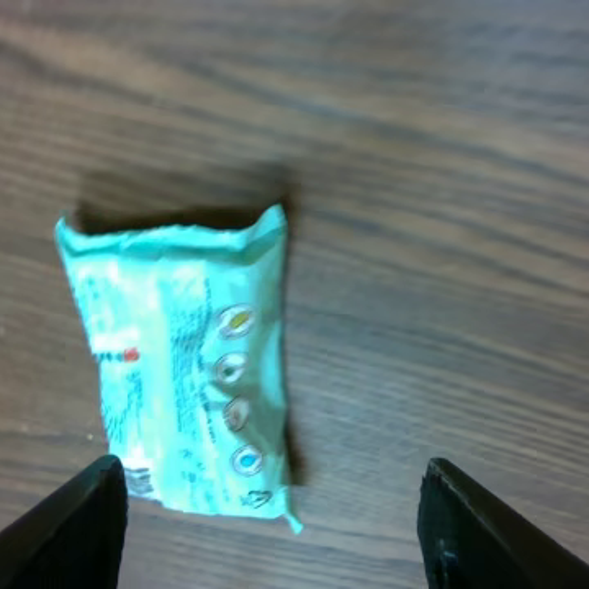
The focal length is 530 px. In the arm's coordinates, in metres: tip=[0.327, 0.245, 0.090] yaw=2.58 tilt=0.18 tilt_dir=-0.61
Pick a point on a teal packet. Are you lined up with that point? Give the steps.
Teal packet: pixel (174, 285)
Spot straight below the gripper: (322, 280)
Offset right in the picture ≈ -0.044 m
Offset up in the picture ≈ 0.004 m
Picture right, in the arm's axes = (cos(yaw), sin(yaw)) = (cos(2.58), sin(2.58)) = (-0.846, 0.533)
Picture up, in the arm's axes = (-sin(yaw), cos(yaw)) = (-0.533, -0.846)
Move = offset right · picture right + offset up · picture up = -0.044 · (-0.846, 0.533) + 0.004 · (-0.533, -0.846) = (0.035, -0.027) m
New position = tip + move = (0.327, 0.245) + (0.035, -0.027) = (0.362, 0.218) m
Length of the move = √(0.035² + (-0.027)²) = 0.044 m
Lined up (within 0.02 m)? 0.044 ≥ 0.02, so no
